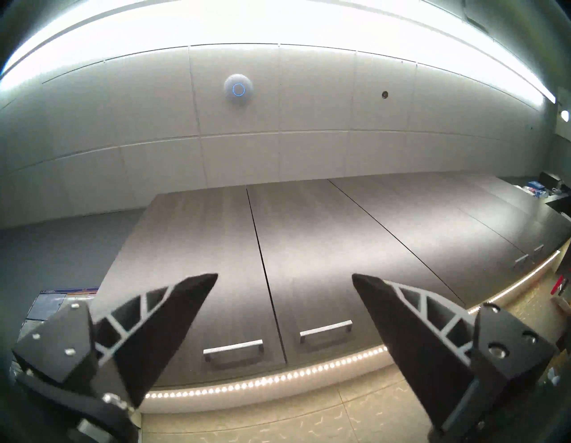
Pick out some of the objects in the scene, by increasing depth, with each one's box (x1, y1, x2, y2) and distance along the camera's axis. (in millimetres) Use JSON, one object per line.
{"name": "dark wood wall cabinet", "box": [91, 173, 571, 387], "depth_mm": 637}
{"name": "white round ceiling device", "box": [224, 74, 253, 105], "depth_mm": 1471}

